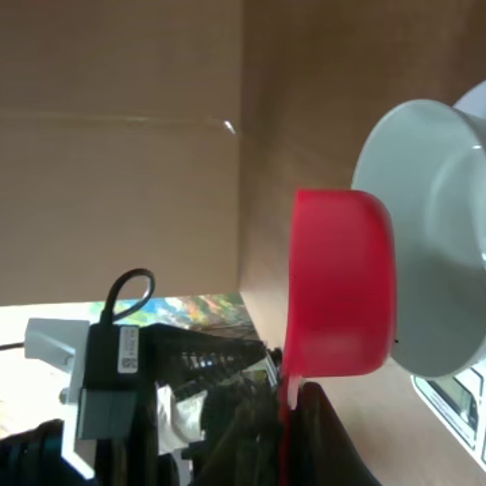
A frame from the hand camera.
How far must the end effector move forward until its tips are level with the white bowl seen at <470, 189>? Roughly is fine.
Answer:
14 centimeters
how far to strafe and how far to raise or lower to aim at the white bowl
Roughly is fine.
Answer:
right by 9 centimeters, up by 0 centimeters
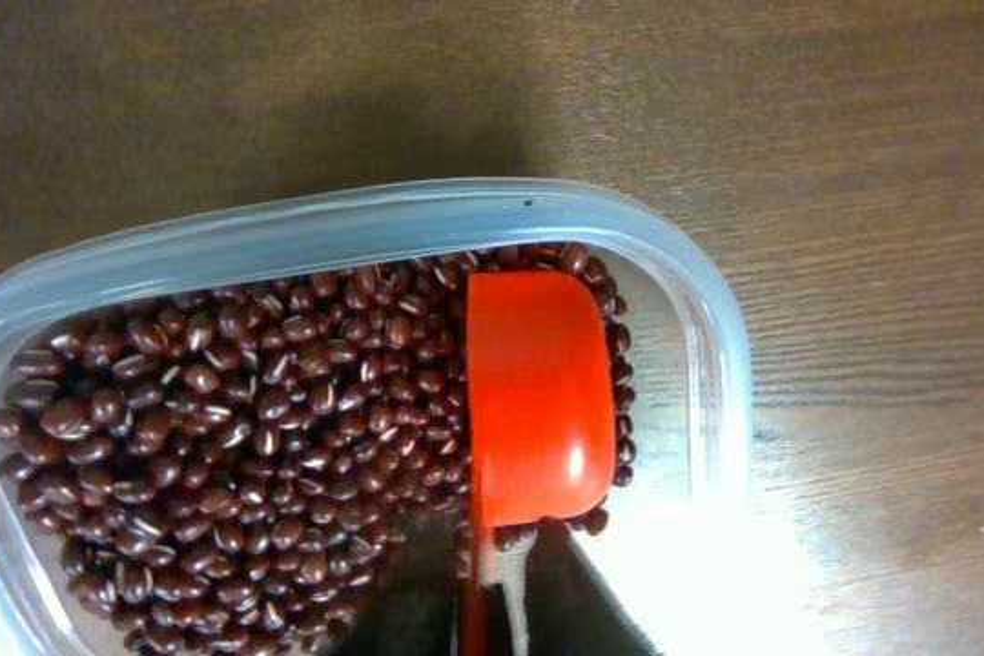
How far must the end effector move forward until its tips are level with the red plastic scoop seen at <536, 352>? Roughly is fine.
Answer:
4 centimeters
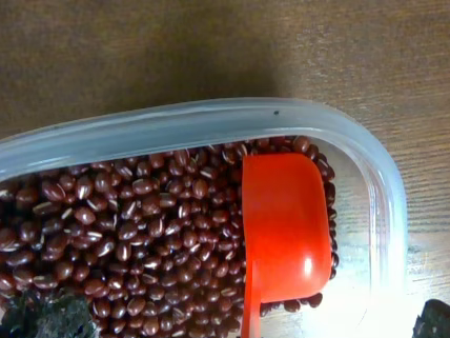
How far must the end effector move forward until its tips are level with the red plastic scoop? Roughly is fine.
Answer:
3 centimeters
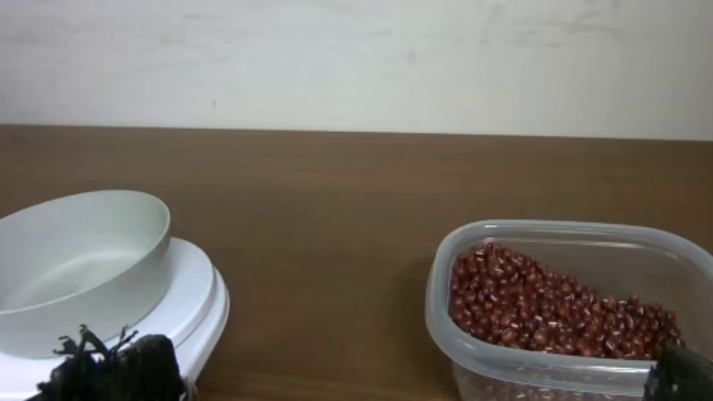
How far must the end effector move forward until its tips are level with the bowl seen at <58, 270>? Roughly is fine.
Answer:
20 centimeters
